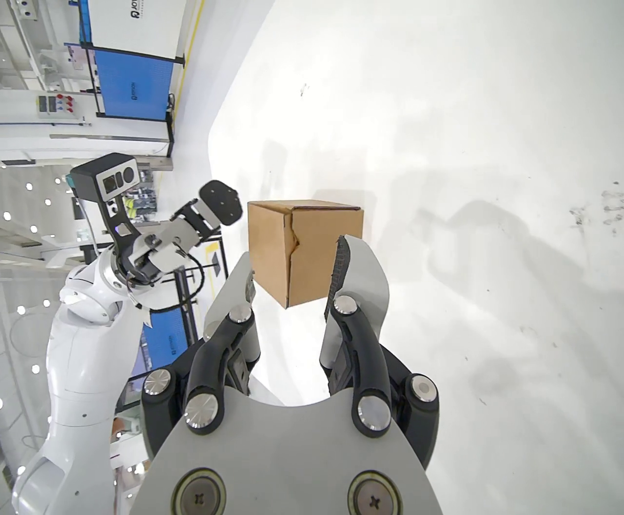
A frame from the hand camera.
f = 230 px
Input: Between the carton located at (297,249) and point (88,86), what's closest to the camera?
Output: The carton located at (297,249)
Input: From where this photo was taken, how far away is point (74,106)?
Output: About 3170 millimetres
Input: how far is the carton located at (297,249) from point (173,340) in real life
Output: About 4044 millimetres
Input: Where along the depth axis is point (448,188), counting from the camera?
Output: About 153 millimetres
